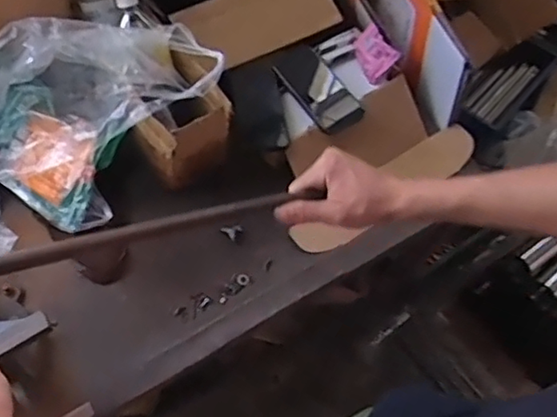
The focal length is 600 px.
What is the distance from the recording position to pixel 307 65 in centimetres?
103.1

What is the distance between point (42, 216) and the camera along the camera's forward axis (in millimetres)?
883

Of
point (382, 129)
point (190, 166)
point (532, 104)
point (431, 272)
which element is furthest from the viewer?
point (532, 104)

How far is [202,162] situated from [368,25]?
387mm

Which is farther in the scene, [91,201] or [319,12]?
[319,12]

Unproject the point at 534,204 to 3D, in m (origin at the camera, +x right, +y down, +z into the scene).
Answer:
(0.226, -0.004, 0.574)

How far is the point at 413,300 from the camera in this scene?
159.6cm

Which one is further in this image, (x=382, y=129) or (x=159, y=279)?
(x=382, y=129)

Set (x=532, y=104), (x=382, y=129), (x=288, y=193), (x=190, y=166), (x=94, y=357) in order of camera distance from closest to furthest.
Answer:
(x=288, y=193), (x=94, y=357), (x=190, y=166), (x=382, y=129), (x=532, y=104)

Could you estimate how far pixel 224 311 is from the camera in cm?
90.0

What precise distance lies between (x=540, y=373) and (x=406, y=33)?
87.3 centimetres

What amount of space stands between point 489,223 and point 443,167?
1.636ft

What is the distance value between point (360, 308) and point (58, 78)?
1.030m

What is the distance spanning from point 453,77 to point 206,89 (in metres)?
0.400

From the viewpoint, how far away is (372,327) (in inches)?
64.94

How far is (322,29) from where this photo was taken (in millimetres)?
1048

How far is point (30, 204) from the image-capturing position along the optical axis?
0.883 meters

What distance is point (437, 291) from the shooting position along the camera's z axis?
1.597 meters

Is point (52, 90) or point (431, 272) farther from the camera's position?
point (431, 272)

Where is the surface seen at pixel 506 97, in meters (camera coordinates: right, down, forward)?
(0.762, -0.375, 2.171)

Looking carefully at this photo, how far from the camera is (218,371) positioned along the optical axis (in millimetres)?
1438

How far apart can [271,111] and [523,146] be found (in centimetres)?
119.0

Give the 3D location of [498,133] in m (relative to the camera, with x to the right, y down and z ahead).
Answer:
(0.696, -0.239, 2.048)
